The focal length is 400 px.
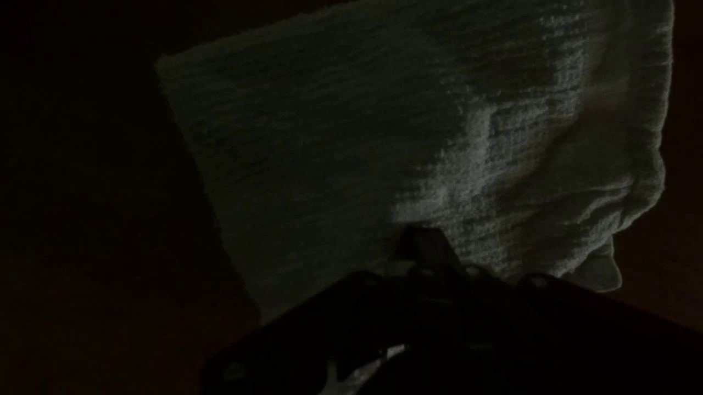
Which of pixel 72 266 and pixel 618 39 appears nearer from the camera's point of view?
pixel 618 39

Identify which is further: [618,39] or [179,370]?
[179,370]

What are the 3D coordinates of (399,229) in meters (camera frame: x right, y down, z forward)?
(0.019, 0.012, 0.166)

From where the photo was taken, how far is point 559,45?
158 mm

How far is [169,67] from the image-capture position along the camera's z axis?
0.164m

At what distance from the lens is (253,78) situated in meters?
0.166

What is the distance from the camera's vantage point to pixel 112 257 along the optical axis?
19.3cm

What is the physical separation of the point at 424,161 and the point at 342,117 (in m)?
0.038

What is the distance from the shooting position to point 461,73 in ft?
0.523

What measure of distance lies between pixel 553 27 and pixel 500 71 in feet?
0.081

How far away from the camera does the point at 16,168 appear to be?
180 mm

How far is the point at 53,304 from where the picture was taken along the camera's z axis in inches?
7.64

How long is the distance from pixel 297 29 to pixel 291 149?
50 mm

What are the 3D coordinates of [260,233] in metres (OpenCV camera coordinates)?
(-0.040, 0.015, 0.173)

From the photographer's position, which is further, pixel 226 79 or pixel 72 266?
pixel 72 266

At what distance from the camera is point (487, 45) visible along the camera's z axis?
6.25 inches

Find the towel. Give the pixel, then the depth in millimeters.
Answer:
(329,153), 165 millimeters

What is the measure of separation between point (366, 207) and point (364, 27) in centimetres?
7.4
